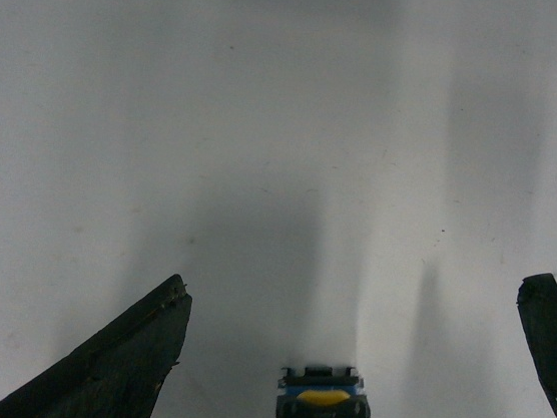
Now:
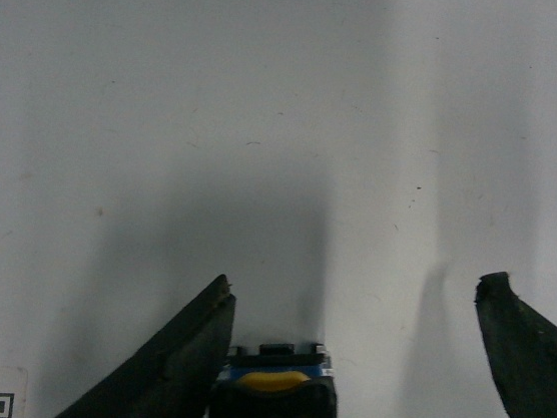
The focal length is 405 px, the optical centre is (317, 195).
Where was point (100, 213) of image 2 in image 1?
[190, 242]
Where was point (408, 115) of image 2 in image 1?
[436, 171]
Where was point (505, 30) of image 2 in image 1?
[518, 103]
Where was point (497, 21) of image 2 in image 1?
[512, 96]
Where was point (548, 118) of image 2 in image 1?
[552, 177]
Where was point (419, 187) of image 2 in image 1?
[443, 230]
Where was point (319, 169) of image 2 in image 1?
[362, 213]
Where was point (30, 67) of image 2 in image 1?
[141, 126]
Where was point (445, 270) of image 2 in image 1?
[462, 298]
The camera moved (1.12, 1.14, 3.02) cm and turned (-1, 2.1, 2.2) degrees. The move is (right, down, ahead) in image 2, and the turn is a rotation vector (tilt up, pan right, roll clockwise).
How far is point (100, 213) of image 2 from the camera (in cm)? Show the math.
Match in image 1: (190, 242)
Lens distortion: small
With the camera's turn undone = (190, 242) rotated by (1, -2.1, -2.2) degrees = (176, 241)
Disparity in x = 176 − 100 = 76 px
Pixels from centre = 176 − 317 = -141 px
Depth = (focal length × move right − pixels from centre × move ahead) ÷ disparity = (405 × 1.12 − (-141) × 3.02) ÷ 76 = (453.6 − (-425.82)) ÷ 76 = 879.42 ÷ 76 = 11.6 cm
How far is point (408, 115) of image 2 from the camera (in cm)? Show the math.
Match in image 1: (436, 171)
Lens distortion: small
With the camera's turn undone = (436, 171) rotated by (1, -2.1, -2.2) degrees = (419, 160)
Disparity in y = 160 − 115 = 45 px
Pixels from centre = 160 − 195 = -35 px
Depth = (focal length × move down − pixels from centre × move ahead) ÷ disparity = (405 × 1.14 − (-35) × 3.02) ÷ 45 = (461.7 − (-105.7)) ÷ 45 = 567.4 ÷ 45 = 12.6 cm
